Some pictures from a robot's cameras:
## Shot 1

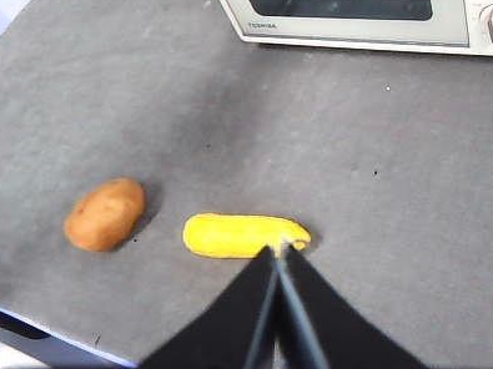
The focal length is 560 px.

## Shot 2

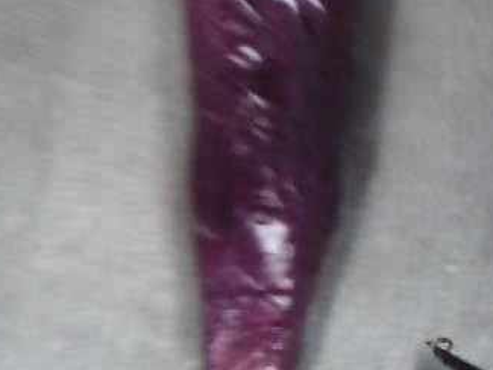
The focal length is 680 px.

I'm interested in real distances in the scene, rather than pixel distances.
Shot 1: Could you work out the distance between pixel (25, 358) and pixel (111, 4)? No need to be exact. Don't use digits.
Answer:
Twenty-three inches
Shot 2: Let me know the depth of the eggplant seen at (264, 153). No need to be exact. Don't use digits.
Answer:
Six inches
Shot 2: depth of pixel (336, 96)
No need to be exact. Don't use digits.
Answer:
Six inches
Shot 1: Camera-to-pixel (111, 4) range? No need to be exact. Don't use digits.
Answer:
Thirty-eight inches
